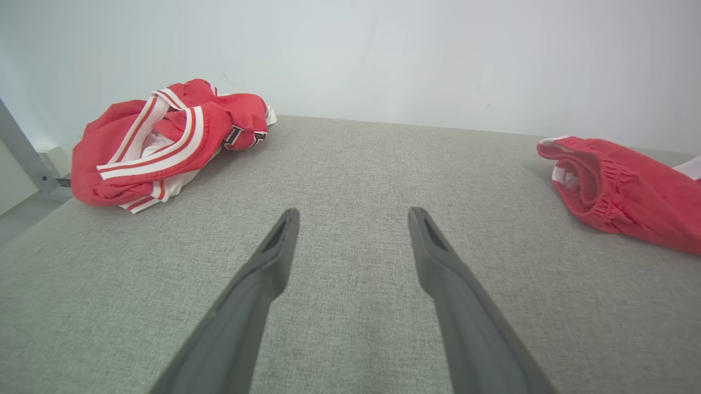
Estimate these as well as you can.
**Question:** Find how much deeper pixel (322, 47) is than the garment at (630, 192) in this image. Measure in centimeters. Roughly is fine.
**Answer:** 33 cm

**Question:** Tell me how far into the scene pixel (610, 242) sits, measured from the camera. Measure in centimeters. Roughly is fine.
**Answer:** 23 cm

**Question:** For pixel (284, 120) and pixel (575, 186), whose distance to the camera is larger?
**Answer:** pixel (284, 120)

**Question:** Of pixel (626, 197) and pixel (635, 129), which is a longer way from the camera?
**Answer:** pixel (635, 129)

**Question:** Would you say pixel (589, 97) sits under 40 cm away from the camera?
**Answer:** no

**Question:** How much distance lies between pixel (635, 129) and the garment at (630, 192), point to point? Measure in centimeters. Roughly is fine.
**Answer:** 58 cm

